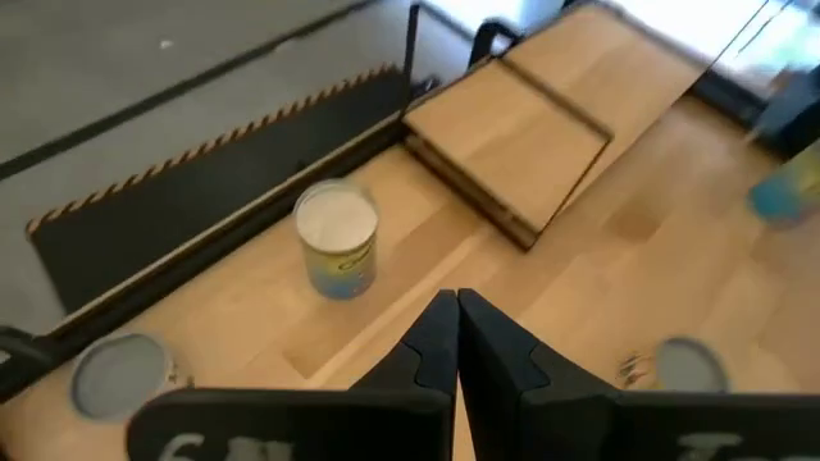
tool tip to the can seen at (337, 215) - 0.236 meters
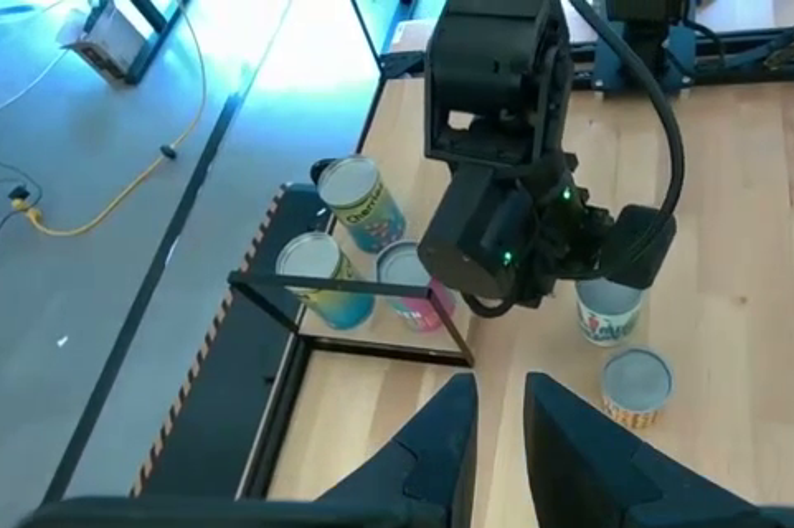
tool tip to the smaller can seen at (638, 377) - 0.421 meters
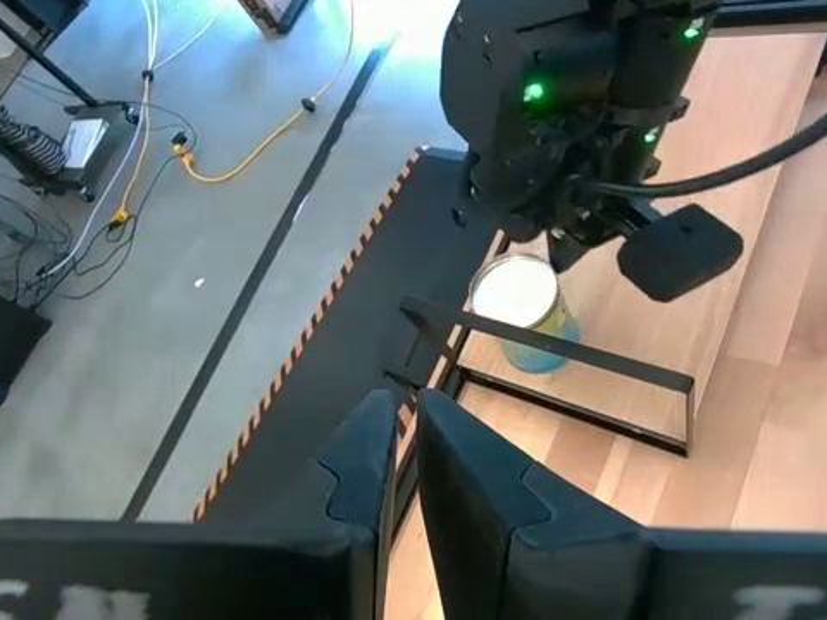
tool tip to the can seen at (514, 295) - 0.341 meters
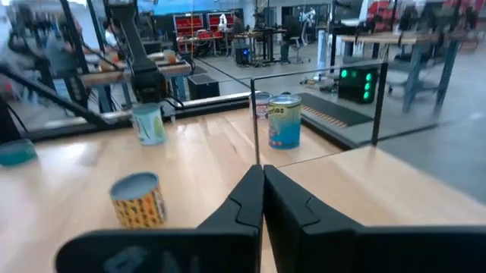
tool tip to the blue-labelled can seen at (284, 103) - 0.381 meters
